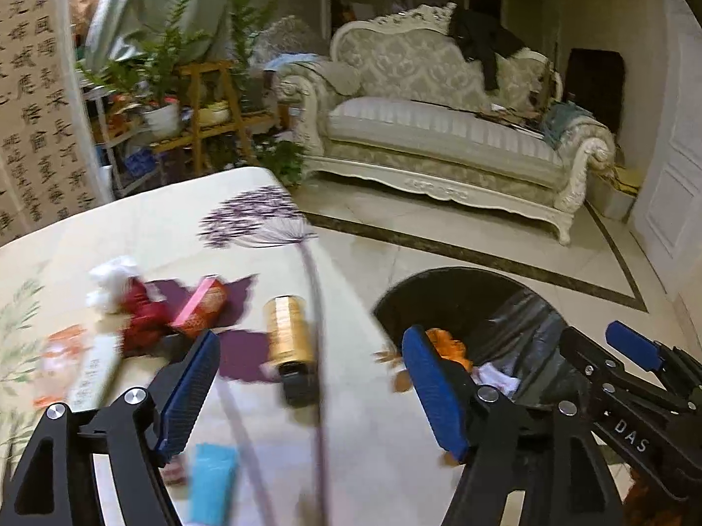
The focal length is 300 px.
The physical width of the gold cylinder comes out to 2.4 centimeters.
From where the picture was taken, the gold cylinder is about 17.8 centimeters away.
